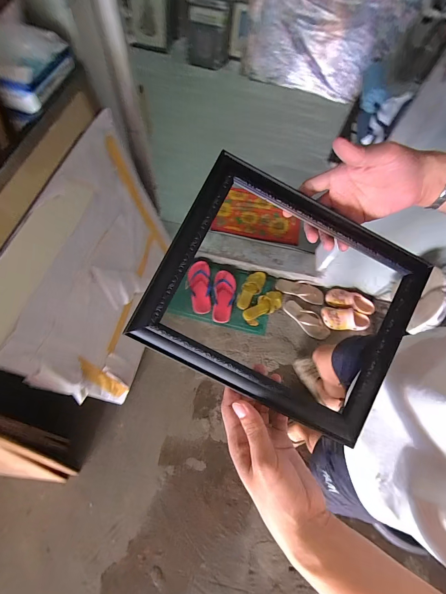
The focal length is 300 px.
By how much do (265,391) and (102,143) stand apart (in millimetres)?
907

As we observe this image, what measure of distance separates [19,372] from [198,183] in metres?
1.34

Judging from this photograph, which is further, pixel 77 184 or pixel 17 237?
pixel 77 184

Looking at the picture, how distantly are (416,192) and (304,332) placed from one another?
3.581ft

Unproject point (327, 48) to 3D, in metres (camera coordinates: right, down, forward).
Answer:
(0.697, -1.660, 1.973)

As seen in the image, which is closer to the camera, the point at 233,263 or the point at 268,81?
the point at 233,263

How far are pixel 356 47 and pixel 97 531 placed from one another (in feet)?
9.70

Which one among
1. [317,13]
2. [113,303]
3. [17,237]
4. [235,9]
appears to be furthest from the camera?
[235,9]

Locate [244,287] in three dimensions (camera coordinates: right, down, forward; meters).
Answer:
(0.106, -0.047, 1.442)

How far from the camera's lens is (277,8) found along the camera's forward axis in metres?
1.96

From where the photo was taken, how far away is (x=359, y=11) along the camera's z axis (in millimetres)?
1852

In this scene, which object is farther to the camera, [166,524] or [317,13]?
[317,13]

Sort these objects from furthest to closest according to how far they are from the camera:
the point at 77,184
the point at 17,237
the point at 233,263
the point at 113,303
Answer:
the point at 233,263
the point at 113,303
the point at 77,184
the point at 17,237

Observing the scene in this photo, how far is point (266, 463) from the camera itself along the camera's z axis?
26.3cm

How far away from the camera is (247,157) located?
74.65 inches

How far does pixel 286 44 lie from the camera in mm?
2020

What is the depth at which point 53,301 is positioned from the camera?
0.81m

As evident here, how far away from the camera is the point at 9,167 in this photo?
757mm

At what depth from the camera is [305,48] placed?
6.568 feet

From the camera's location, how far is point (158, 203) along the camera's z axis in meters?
1.45

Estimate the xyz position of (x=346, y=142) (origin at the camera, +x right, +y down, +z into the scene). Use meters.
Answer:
(0.121, -0.152, 0.290)

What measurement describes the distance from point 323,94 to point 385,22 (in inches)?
19.59

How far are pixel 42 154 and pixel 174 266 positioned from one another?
0.72 meters
